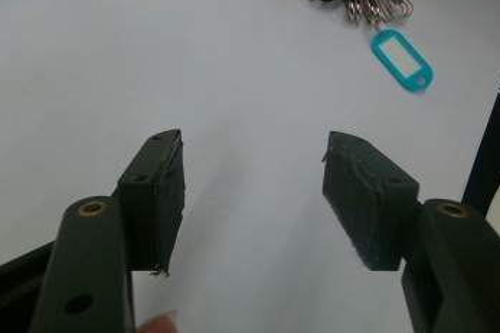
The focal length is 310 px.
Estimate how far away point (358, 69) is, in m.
0.200
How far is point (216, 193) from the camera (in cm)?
15.5
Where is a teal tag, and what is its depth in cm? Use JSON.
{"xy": [404, 62], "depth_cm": 20.4}
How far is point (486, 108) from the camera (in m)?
0.211
